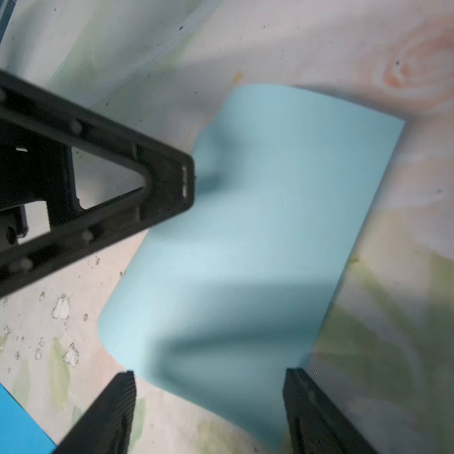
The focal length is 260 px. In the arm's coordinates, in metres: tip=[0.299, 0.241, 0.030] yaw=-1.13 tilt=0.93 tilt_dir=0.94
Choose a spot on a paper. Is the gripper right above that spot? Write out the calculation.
Paper: at (268, 235)
Spot straight below the gripper: (227, 373)
Gap right in the picture ≈ 0.023 m
Gap up in the picture ≈ 0.053 m
Picture right, in the arm's axes = (cos(yaw), sin(yaw)) = (cos(-1.13), sin(-1.13)) = (0.427, -0.904)
Picture up, in the arm's axes = (-sin(yaw), cos(yaw)) = (0.904, 0.427)
Move = gap right × picture right + gap up × picture up = 0.023 × (0.427, -0.904) + 0.053 × (0.904, 0.427) = (0.058, 0.002) m
New position = tip + move = (0.299, 0.241) + (0.058, 0.002) = (0.357, 0.243) m
Length of the move = √(0.058² + 0.002²) = 0.058 m
Lined up (within 0.02 m)? 0.058 ≥ 0.02, so no
